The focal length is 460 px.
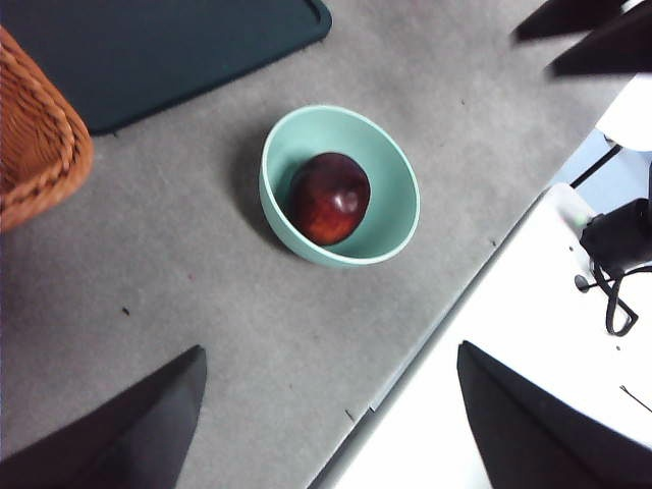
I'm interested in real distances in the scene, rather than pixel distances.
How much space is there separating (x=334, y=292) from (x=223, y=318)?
8.6 cm

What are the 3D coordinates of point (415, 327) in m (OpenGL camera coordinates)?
(0.064, -0.065, -0.366)

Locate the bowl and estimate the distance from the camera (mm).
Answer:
(393, 219), 348 mm

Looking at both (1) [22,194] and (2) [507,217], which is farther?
(2) [507,217]

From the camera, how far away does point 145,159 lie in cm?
32.0

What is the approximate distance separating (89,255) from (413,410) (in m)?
0.241

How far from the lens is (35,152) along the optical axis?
9.90 inches

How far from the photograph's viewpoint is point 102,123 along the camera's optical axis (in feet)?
1.017

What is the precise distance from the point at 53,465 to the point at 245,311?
241 millimetres

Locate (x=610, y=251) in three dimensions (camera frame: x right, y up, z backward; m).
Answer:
(0.272, -0.006, -0.457)

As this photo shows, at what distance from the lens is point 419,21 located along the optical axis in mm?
518

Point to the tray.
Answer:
[154,52]

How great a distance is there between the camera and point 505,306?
414 millimetres

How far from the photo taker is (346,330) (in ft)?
1.114

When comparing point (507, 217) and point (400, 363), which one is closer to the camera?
point (400, 363)

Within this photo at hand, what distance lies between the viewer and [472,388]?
0.109 metres

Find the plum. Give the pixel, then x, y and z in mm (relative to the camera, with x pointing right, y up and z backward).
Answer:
[330, 197], at (-2, 32, -310)

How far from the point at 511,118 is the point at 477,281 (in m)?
0.222

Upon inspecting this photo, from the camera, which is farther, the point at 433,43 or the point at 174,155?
the point at 433,43

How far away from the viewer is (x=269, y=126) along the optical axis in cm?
37.8
